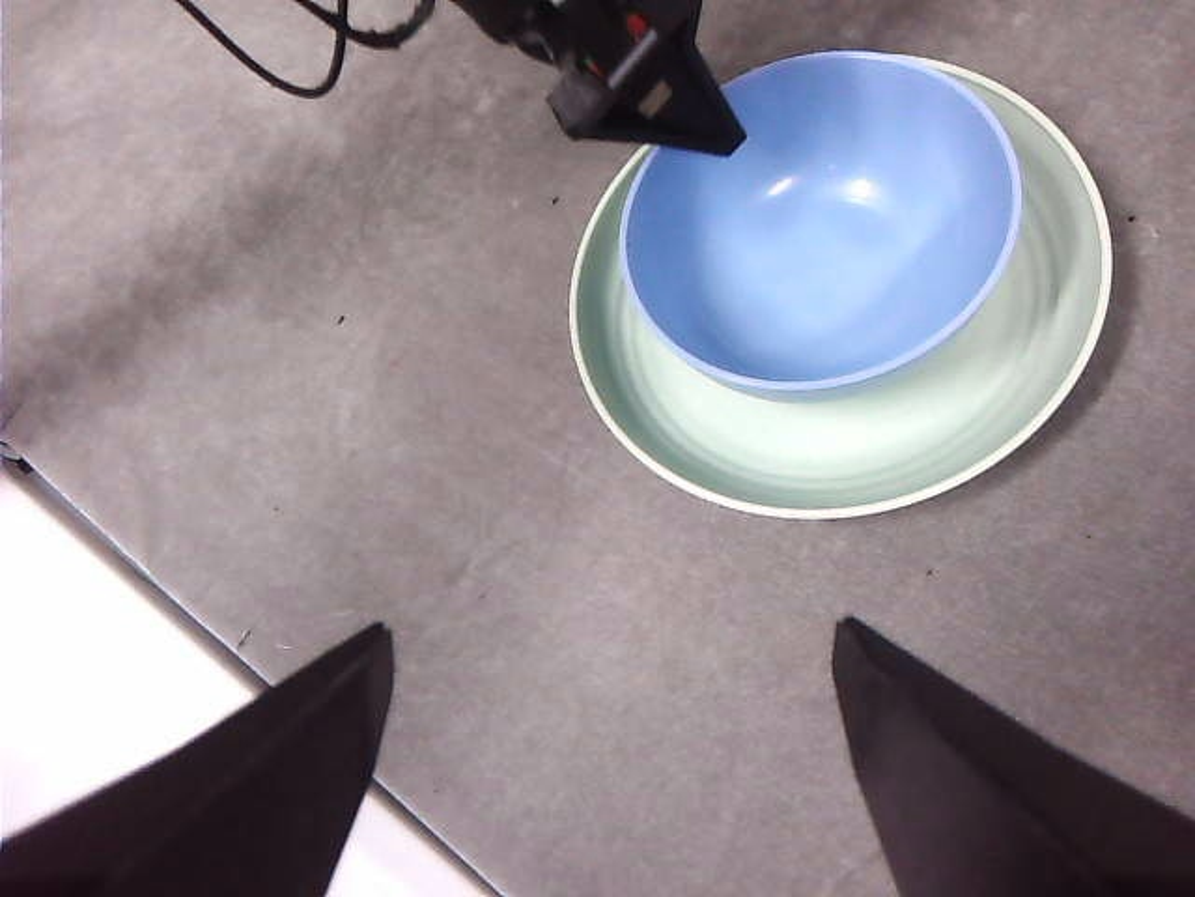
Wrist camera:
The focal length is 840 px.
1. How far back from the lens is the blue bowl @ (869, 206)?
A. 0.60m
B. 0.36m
B.
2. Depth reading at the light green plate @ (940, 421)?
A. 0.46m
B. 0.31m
B.
